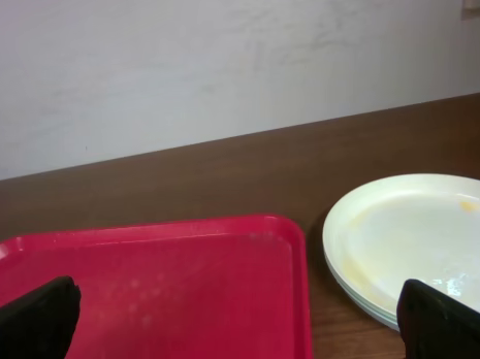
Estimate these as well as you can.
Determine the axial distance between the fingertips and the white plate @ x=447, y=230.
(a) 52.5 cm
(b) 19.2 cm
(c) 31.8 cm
(b) 19.2 cm
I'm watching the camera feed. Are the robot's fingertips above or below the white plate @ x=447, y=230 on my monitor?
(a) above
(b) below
(b) below
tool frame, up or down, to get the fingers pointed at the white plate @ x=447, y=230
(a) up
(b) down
(b) down
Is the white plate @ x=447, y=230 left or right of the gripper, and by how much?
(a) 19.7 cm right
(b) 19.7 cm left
(a) 19.7 cm right
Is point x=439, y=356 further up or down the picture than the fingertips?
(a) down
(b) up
(a) down
